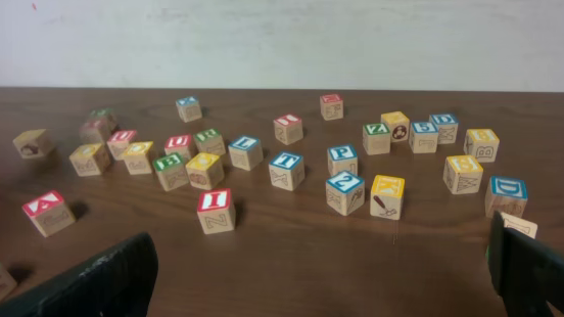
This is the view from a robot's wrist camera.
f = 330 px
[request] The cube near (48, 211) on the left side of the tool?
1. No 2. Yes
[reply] 2
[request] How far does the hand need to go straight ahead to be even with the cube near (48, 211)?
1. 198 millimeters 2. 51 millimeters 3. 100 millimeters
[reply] 1
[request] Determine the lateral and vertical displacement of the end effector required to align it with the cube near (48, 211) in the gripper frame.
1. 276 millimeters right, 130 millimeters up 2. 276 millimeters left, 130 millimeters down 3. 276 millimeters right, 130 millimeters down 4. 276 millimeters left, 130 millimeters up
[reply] 2
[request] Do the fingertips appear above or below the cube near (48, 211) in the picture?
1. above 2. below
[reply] 2
